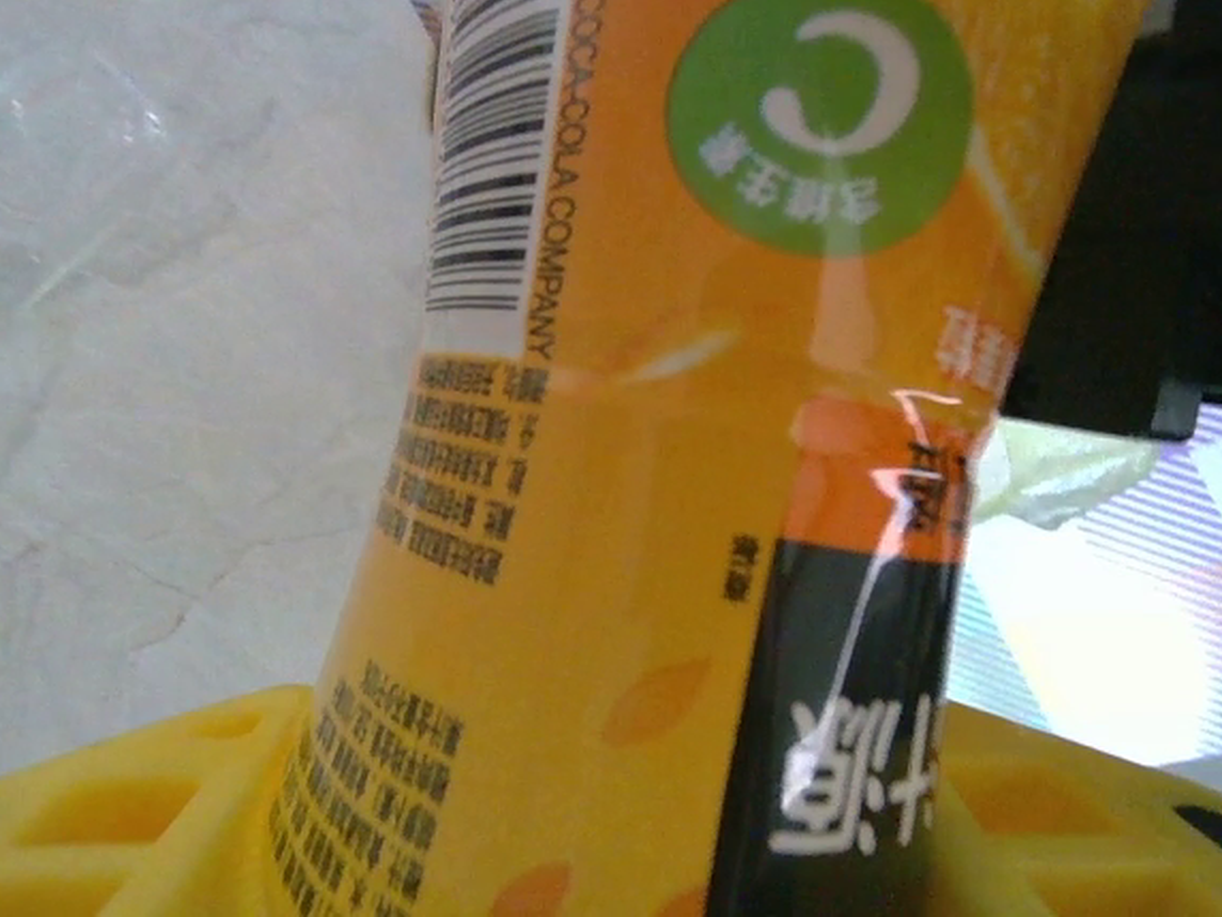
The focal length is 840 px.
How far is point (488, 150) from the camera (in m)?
0.058
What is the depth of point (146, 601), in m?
0.286
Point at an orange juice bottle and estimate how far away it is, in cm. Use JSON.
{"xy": [768, 135], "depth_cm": 4.7}
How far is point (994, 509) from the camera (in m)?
0.398
